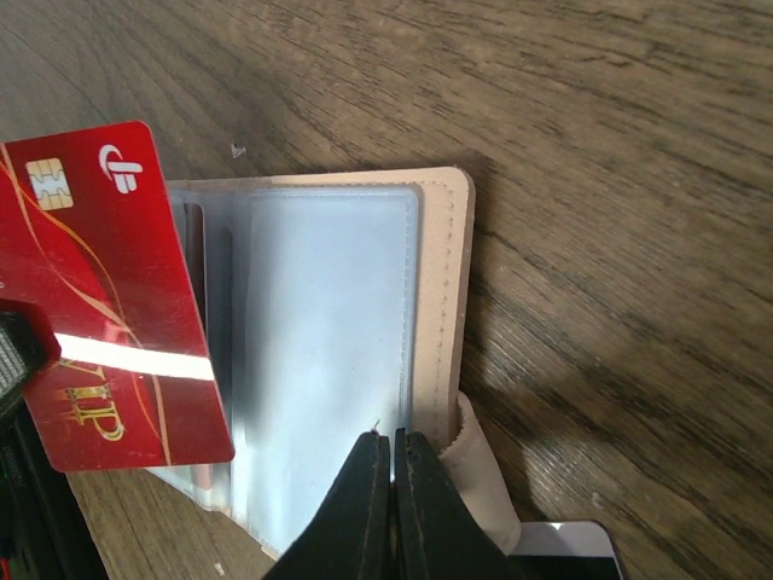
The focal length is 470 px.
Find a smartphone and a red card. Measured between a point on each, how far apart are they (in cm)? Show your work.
Smartphone: pixel (575, 550), depth ≈ 8.1 cm
Red card: pixel (92, 265), depth ≈ 11.0 cm
Offset in the image plane ≈ 11.4 cm
Depth offset = 11.0 − 8.1 = 2.9 cm
Total distance = √(offset in the image plane² + depth offset²) = √(11.4² + 2.9²) = 11.8 cm
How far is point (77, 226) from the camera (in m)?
0.107
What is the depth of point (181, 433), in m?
0.121
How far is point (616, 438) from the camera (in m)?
0.077
